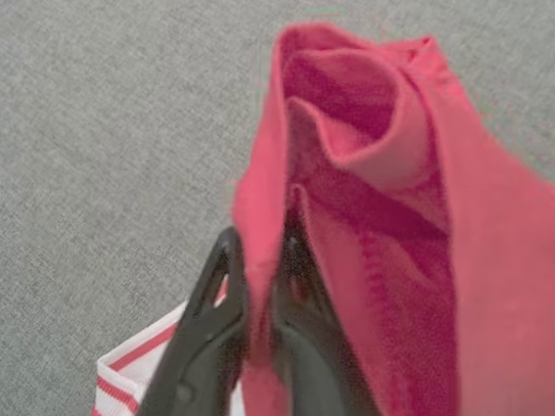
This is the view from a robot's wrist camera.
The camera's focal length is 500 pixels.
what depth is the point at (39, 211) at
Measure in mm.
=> 207 millimetres.
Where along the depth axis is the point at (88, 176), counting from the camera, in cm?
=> 20.6 centimetres.
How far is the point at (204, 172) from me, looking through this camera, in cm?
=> 20.0 centimetres.
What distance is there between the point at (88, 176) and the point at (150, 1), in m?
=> 0.088 metres.
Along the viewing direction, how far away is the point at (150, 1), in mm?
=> 227 millimetres.
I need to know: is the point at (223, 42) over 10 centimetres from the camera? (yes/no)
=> Yes.
